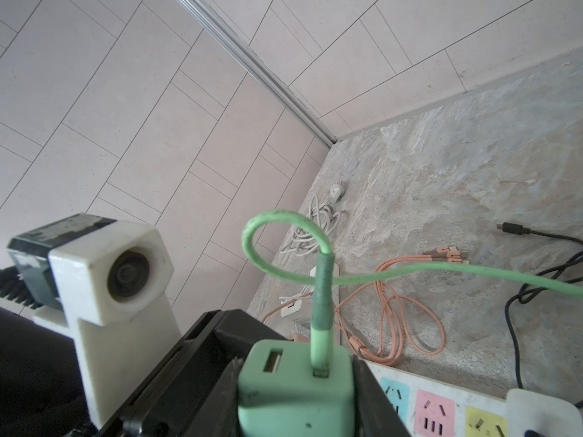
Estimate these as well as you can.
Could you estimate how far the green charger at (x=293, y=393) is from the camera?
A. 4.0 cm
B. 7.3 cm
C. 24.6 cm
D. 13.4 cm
B
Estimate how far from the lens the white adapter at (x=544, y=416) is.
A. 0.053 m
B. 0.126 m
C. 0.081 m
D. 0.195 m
B
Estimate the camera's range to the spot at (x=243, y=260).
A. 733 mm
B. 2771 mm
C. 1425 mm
A
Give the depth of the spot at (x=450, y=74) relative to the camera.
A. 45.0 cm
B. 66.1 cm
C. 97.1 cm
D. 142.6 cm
A
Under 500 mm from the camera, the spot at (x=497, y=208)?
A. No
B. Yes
B
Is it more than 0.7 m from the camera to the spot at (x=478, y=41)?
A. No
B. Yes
A
